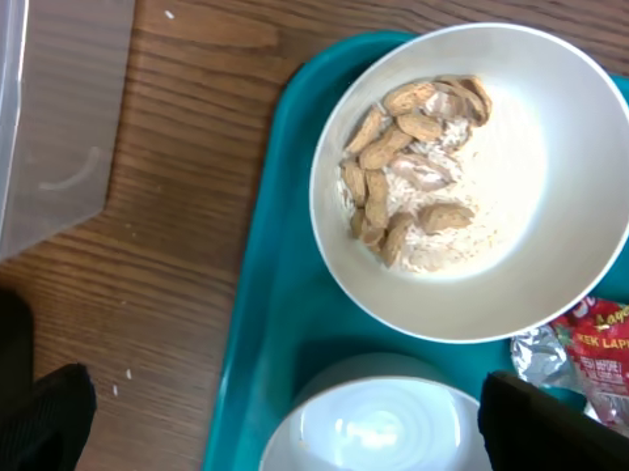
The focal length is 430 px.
Along the viewing direction, how far away is the empty white bowl at 372,425?

Roughly 9.1 inches from the viewpoint.

Which is farther from the spot the photo was taken from, point 142,242 or point 37,158?

I'd go with point 142,242.

Depth to point 381,357, please.

Close to 8.6 inches.

Distance between point 315,96 and point 381,357 please

5.2 inches

Let me know the depth of point 315,96.

7.5 inches.

Which one is more in the foreground, point 181,250 or point 76,204?

point 76,204

